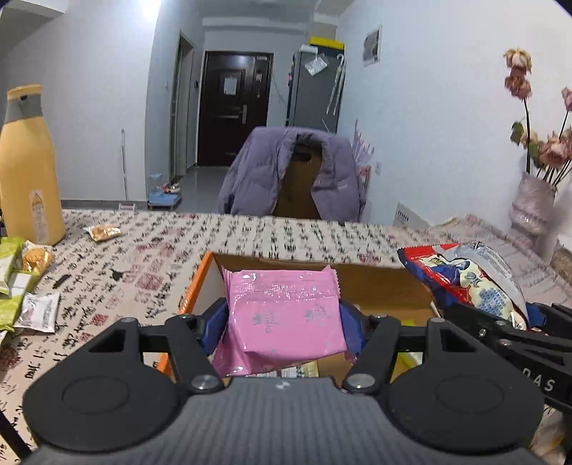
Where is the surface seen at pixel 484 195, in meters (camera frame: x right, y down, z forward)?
(0.777, -0.167, 0.811)

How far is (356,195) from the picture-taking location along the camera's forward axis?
1.132 m

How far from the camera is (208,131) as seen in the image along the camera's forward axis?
417.7 centimetres

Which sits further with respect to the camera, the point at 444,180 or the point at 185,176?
the point at 185,176

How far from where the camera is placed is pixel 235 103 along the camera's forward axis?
4.042m

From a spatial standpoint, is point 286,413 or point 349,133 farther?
point 349,133

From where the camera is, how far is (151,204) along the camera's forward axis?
2435mm

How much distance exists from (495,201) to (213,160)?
14.202 ft

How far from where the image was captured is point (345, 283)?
315mm

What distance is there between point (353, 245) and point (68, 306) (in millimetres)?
493

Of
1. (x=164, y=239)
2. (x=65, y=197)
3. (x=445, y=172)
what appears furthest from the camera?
(x=65, y=197)

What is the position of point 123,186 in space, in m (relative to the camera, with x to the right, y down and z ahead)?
(-1.643, -0.536, 2.343)

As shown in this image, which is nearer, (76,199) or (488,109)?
(488,109)

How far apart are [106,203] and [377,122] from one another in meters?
2.677

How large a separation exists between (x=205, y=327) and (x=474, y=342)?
10.2 cm

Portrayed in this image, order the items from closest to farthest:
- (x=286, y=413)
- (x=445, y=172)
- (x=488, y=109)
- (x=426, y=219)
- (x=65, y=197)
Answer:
(x=286, y=413)
(x=488, y=109)
(x=445, y=172)
(x=426, y=219)
(x=65, y=197)

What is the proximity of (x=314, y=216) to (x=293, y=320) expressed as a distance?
3.426 ft

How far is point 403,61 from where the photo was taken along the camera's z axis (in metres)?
1.325

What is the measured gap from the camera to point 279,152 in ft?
3.468

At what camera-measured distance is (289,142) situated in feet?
3.425

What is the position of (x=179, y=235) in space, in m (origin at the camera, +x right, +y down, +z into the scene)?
(-0.194, -0.006, 0.470)

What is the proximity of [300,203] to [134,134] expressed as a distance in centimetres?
200.4

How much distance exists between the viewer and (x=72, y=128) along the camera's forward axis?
1964 millimetres
